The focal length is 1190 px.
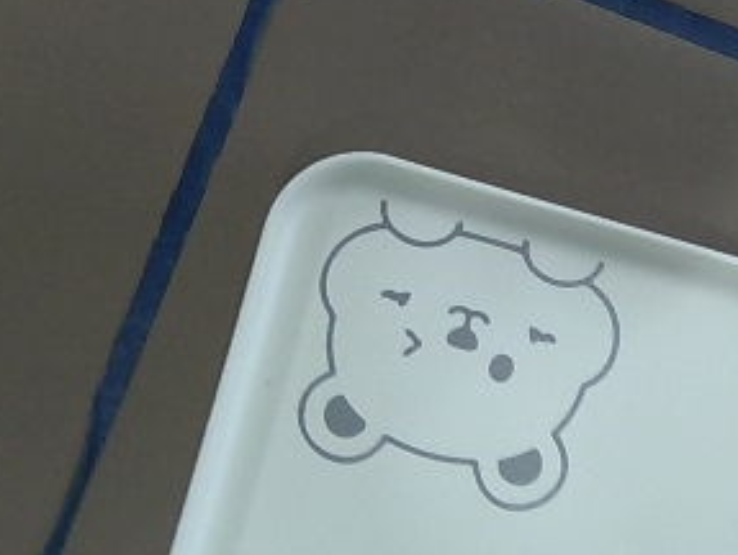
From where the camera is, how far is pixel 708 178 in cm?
39.7

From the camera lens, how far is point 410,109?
1.323ft

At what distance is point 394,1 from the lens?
1.322ft

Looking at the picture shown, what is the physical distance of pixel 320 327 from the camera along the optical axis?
40.5cm

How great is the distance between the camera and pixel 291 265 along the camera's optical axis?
0.40 metres

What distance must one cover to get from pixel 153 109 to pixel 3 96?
0.163ft

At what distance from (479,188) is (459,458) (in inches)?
3.63

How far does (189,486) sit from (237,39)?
0.500ft

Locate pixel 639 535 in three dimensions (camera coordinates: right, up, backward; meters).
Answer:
(0.093, -0.089, -0.401)

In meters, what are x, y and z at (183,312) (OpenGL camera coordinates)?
(-0.062, -0.012, -0.410)

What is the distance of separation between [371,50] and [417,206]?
0.181 ft

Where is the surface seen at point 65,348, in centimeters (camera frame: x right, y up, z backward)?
(-10.2, -2.4, -41.3)

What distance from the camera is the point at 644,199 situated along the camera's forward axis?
15.69 inches

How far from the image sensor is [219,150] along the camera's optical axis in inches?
16.07

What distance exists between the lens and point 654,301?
39.8 centimetres

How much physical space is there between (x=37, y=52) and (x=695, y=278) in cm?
23.5

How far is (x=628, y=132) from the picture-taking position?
1.307 ft
